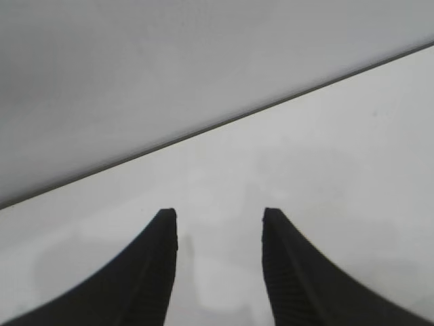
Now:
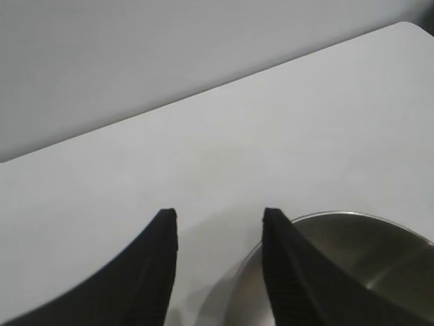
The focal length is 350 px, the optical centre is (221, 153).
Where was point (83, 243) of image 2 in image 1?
[181, 283]
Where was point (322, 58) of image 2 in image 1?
out of view
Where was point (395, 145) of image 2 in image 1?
out of view
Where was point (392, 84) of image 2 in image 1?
out of view
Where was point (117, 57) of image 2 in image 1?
[243, 46]
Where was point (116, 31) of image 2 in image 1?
[253, 16]
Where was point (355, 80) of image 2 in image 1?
out of view
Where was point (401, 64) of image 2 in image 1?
out of view
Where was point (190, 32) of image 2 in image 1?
[344, 9]
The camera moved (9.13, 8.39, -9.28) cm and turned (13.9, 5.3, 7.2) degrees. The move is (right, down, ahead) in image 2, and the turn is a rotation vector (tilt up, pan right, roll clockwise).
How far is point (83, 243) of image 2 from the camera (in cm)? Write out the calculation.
In image 1: (181, 283)
Lens distortion: small
With the camera's turn undone = (181, 283) rotated by (-13.9, -5.3, -7.2) degrees = (165, 401)
Parallax in y = 401 - 243 = 158 px
Pixels from centre = 401 - 153 = 248 px
Depth = (focal length * move down - pixels from centre * move ahead) / parallax = (350 * 8.39 - 248 * (-9.28)) / 158 = (2936.5 - (-2301.44)) / 158 = 5237.94 / 158 = 33.2 cm
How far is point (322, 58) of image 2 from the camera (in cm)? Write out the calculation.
In image 1: out of view, so can't triangulate
Estimated depth: about 51.7 cm
